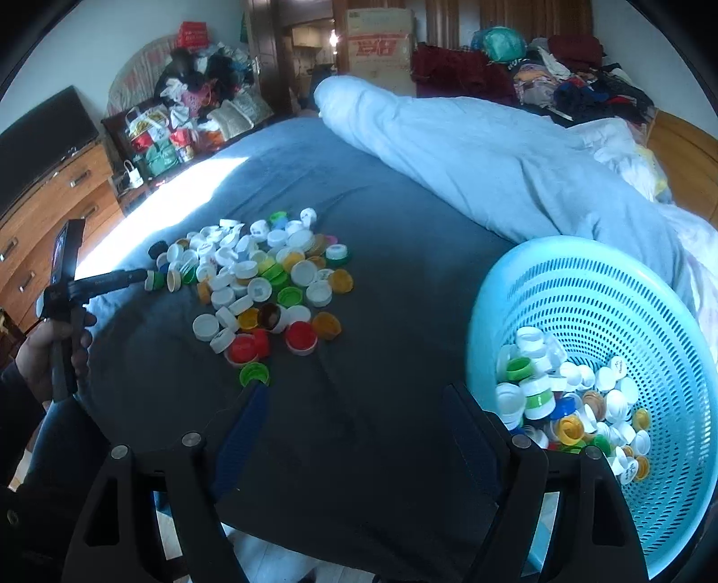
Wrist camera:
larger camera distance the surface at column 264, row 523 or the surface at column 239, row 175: The surface at column 239, row 175
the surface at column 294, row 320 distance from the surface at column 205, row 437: 24 cm
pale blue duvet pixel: column 493, row 170
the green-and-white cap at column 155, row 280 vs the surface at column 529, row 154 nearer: The green-and-white cap at column 155, row 280
